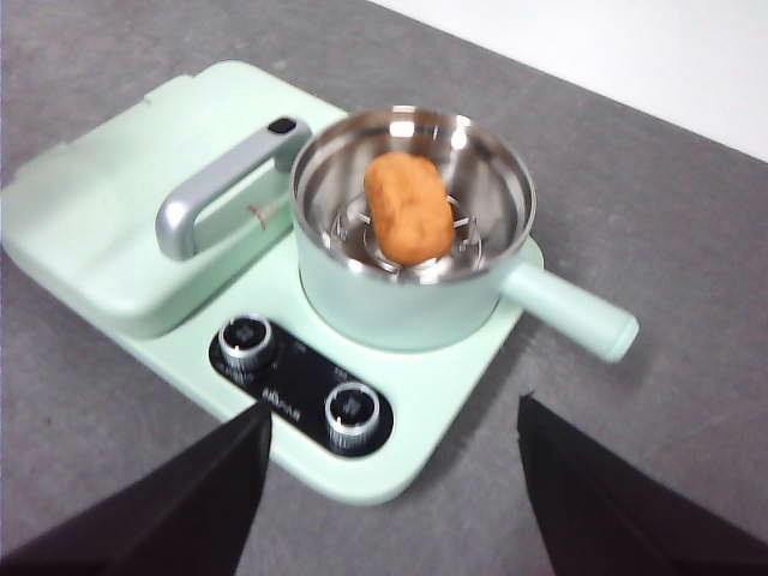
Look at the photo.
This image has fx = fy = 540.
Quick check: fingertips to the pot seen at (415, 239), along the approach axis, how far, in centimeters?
21.8
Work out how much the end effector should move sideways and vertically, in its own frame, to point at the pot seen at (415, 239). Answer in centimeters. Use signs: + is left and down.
[-1.3, 2.2]
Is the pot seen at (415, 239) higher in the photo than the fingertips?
yes
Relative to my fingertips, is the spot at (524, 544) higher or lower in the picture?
lower
